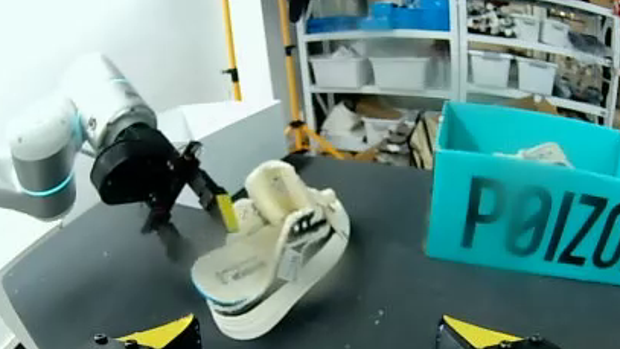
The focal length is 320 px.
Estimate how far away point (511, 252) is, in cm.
36.3
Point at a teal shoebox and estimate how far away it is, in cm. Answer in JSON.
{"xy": [527, 215], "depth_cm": 33.0}
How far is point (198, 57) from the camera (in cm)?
184.3
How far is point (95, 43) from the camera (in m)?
1.173
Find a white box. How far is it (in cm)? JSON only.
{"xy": [491, 66], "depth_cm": 175.6}
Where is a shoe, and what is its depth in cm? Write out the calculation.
Position in the image: (291, 238)
Edges: (223, 331), (311, 189)
Span in pixels = √((311 − 223)² + (331 − 189)²) = 167 px
True span ≈ 19.9 cm
Distance = focal length × true span ÷ span in pixels = 320 × 19.9 ÷ 167 = 38.1 cm
